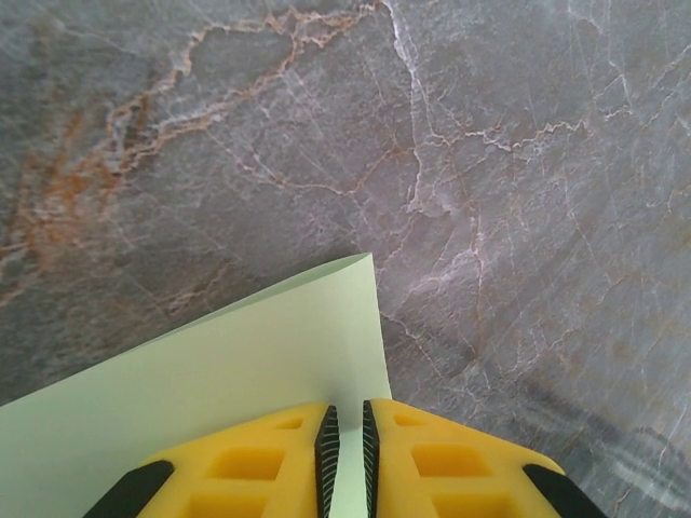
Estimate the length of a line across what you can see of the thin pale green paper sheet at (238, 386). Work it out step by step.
Real size ≈ 6.7 cm
Edges: (49, 386), (389, 386)
Size in pixels = 389 − 49 = 340 px
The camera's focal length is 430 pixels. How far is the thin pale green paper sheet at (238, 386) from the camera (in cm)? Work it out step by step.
Depth = focal length × real size ÷ size in pixels = 430 × 6.7 ÷ 340 = 8.5 cm
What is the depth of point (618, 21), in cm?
11.4
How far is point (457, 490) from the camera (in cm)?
5.8
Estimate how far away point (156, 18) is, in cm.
5.7
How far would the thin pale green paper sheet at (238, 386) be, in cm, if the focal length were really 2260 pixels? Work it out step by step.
Depth = focal length × real size ÷ size in pixels = 2260 × 6.7 ÷ 340 = 44.5 cm
